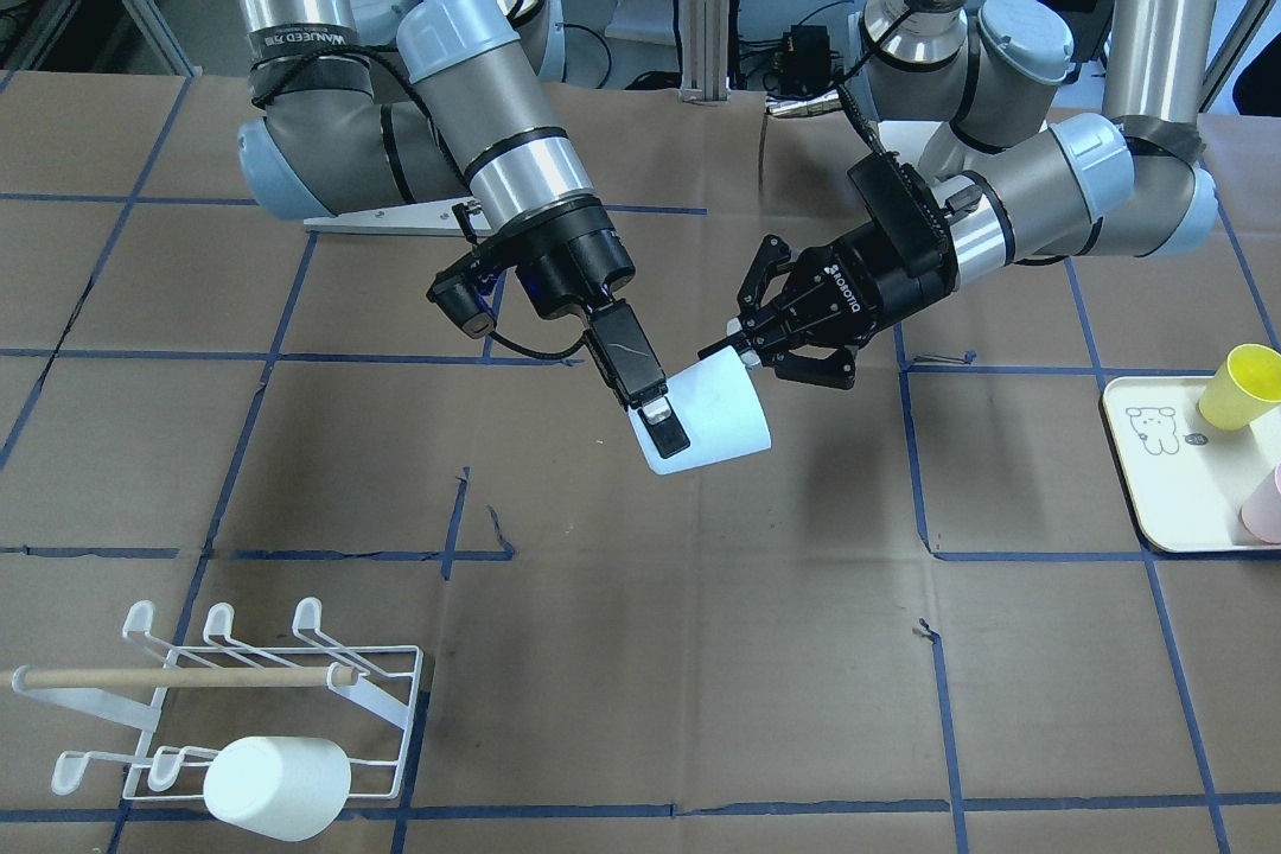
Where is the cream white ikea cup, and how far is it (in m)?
(282, 786), 0.589 m
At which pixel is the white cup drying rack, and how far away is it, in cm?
(214, 690), 76.7 cm
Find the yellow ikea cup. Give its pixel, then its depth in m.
(1251, 380), 0.944 m
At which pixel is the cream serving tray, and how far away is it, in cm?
(1191, 479), 92.3 cm
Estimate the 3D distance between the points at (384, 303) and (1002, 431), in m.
0.745
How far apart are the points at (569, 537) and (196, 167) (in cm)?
74.9
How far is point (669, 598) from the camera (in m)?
0.828
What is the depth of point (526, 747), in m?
0.750
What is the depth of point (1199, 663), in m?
0.827
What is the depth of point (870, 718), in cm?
77.9
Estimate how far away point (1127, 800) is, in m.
0.756
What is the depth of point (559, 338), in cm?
98.4
